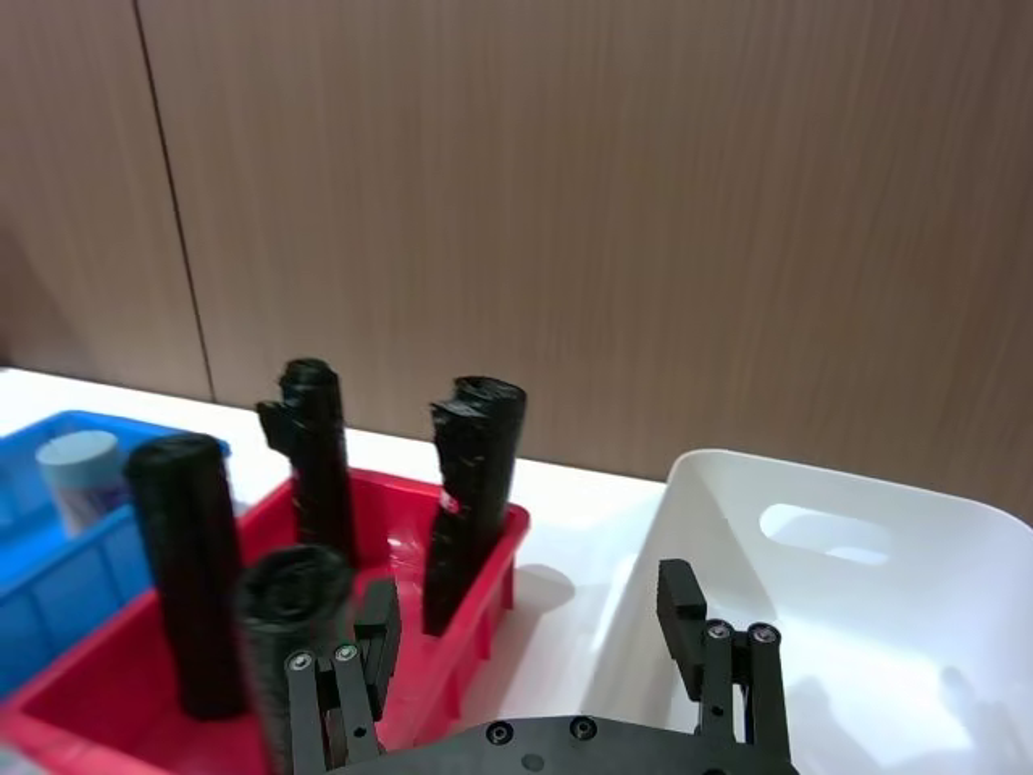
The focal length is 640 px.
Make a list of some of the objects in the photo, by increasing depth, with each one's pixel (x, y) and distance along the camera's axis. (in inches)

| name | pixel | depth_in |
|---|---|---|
| black plastic roll | [294, 598] | 8.6 |
| black plastic roll | [178, 485] | 11.6 |
| red plastic basket | [107, 706] | 12.6 |
| black plastic roll | [476, 431] | 14.4 |
| blue plastic basket | [55, 590] | 14.7 |
| white plastic bin | [903, 614] | 15.3 |
| black plastic roll | [307, 422] | 15.8 |

